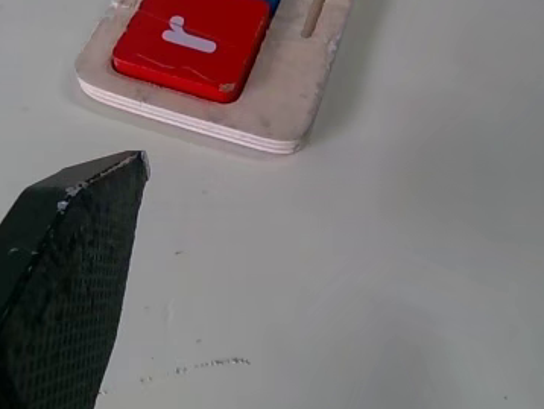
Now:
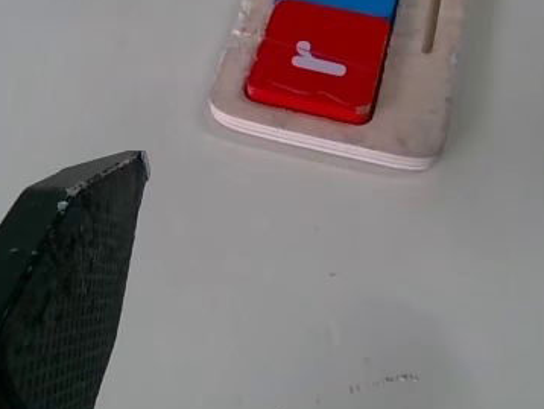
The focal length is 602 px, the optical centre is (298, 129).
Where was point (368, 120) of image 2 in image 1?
[234, 100]
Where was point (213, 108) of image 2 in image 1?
[78, 78]
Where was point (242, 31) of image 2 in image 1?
[120, 3]
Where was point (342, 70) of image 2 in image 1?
[212, 47]
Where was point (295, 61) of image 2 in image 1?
[165, 35]
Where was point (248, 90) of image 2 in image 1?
[114, 61]
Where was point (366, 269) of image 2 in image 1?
[214, 250]
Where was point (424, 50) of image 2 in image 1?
[304, 35]
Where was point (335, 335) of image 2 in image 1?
[170, 314]
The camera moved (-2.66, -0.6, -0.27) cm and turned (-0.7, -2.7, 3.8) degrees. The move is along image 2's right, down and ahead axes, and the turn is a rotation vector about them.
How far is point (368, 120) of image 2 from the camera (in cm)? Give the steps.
Match in image 1: (234, 100)
Lens distortion: small
Without the rotation = (234, 100) rotated by (0.7, 2.7, -3.8) degrees = (261, 96)
Parallax in x = 261 - 368 = -107 px
Pixels from centre = 261 - 298 = -37 px
Depth = (focal length · move right - pixels from centre · move ahead) / parallax = (602 · (-2.66) - (-37) · (-0.27)) / (-107) = (-1601.32 - 9.99) / (-107) = -1611.31 / (-107) = 15.1 cm
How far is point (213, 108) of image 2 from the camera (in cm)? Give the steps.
Match in image 1: (78, 78)
Lens distortion: small
Without the rotation = (78, 78) rotated by (0.7, 2.7, -3.8) degrees = (106, 85)
Parallax in x = 106 - 213 = -107 px
Pixels from centre = 106 - 298 = -192 px
Depth = (focal length · move right - pixels from centre · move ahead) / parallax = (602 · (-2.66) - (-192) · (-0.27)) / (-107) = (-1601.32 - 51.84) / (-107) = -1653.16 / (-107) = 15.5 cm
